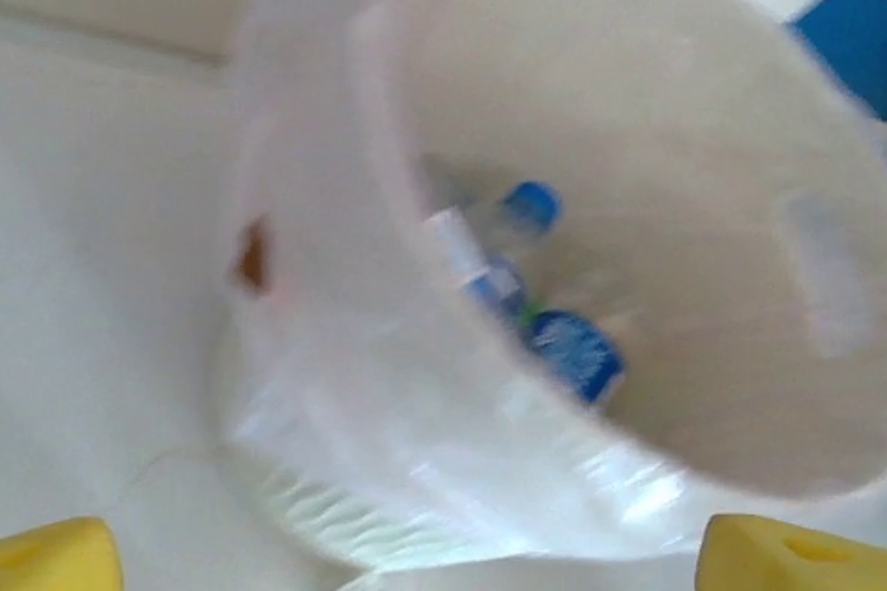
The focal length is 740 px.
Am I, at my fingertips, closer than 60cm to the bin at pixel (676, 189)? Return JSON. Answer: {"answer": true}
